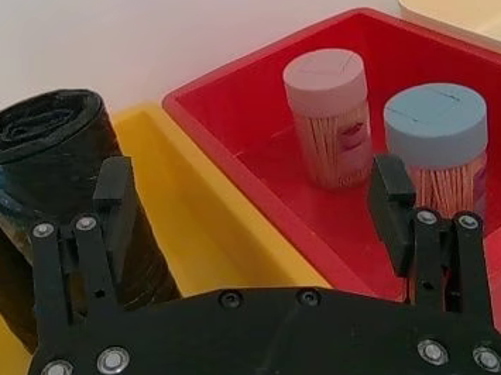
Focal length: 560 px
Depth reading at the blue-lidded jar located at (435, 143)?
Approx. 256 mm
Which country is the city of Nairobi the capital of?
Kenya
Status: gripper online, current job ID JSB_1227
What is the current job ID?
JSB_1227
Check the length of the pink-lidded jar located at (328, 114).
Approx. 87 mm
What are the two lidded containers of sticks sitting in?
A red plastic bin
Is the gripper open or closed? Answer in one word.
Open
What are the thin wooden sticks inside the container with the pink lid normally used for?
They are normally used for cleaning between teeth or picking up small bites of food.
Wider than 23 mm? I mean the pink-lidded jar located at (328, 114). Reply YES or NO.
YES
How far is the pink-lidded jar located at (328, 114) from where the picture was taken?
Approx. 326 mm
